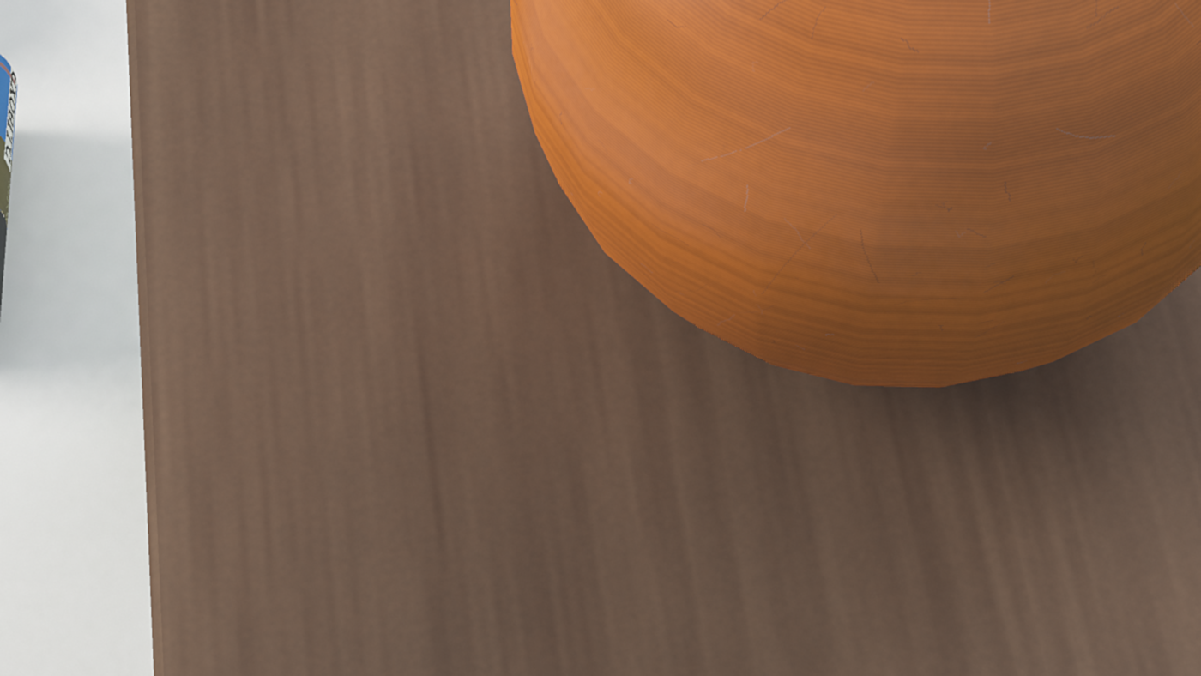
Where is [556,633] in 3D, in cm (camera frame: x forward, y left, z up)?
(24.6, 0.4, -2.6)

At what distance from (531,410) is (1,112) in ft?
1.056

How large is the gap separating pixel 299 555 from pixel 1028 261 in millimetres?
72

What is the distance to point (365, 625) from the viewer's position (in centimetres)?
24.6

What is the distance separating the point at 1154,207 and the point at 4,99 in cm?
37.6

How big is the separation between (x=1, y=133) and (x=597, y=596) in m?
0.334

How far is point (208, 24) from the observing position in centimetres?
28.5

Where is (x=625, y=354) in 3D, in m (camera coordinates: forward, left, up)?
(0.262, -0.002, -0.002)

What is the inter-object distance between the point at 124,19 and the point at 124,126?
30 millimetres

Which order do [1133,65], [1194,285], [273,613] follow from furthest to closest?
[1194,285] → [273,613] → [1133,65]

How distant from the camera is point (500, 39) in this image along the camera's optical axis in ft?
0.932

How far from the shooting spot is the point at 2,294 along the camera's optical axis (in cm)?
54.2

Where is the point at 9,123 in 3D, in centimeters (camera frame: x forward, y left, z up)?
(55.8, 11.9, 4.3)

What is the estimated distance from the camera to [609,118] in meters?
0.226

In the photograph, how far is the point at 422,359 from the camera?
0.860 feet

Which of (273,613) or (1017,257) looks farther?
(273,613)

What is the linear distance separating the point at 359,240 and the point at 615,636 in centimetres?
5.0

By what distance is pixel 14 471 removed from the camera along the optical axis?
0.535 meters

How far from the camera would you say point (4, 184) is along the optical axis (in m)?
0.550

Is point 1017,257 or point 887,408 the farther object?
point 887,408

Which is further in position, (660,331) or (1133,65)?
(660,331)

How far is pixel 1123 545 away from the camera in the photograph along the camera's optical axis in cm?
25.1

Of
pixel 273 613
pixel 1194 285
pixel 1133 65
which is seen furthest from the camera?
pixel 1194 285
